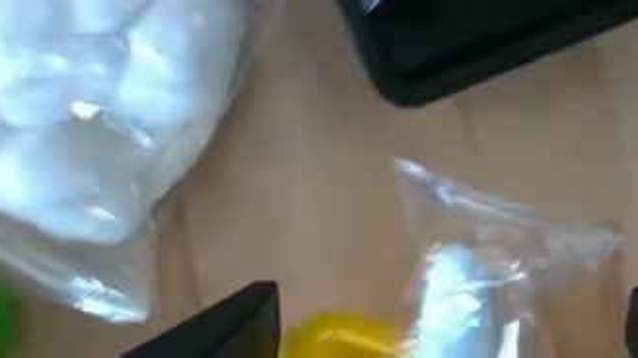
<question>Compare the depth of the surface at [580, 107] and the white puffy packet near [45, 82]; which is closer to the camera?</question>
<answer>white puffy packet near [45, 82]</answer>
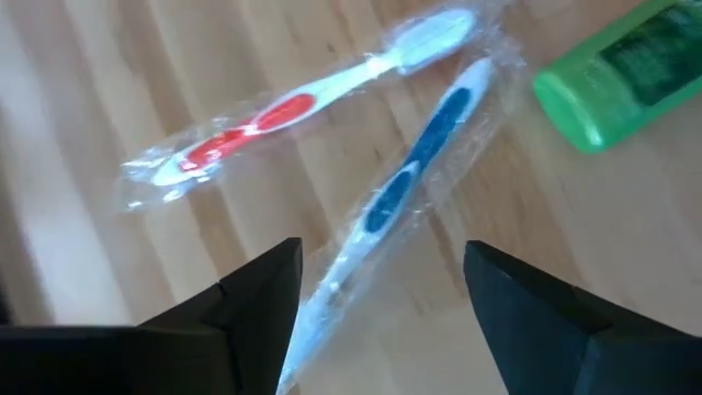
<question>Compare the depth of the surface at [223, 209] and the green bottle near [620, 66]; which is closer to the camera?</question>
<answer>green bottle near [620, 66]</answer>
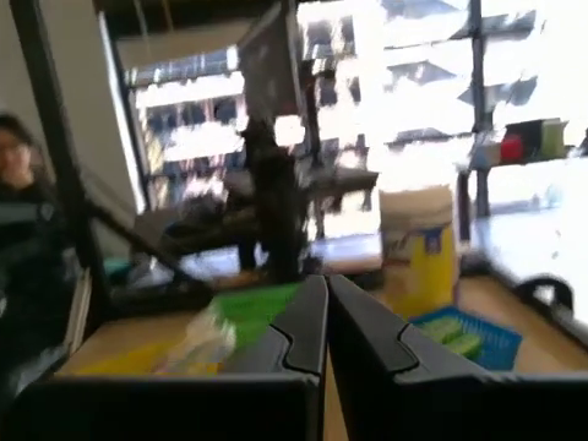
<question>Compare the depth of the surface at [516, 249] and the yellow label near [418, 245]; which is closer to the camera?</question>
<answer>yellow label near [418, 245]</answer>
